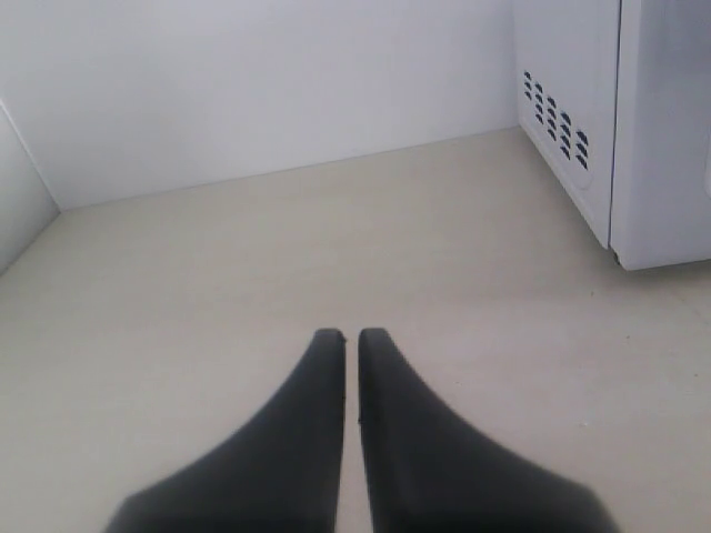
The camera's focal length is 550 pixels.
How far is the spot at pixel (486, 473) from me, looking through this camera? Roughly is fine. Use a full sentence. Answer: The distance from the camera to the spot at pixel (486, 473) comes out to 0.06 metres.
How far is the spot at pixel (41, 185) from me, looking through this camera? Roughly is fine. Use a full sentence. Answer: The distance from the camera to the spot at pixel (41, 185) comes out to 0.68 metres.
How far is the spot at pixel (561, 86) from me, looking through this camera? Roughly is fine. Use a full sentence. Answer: The distance from the camera to the spot at pixel (561, 86) comes out to 0.45 metres.
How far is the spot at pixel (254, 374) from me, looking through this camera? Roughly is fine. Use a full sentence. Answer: The distance from the camera to the spot at pixel (254, 374) comes out to 0.38 metres.
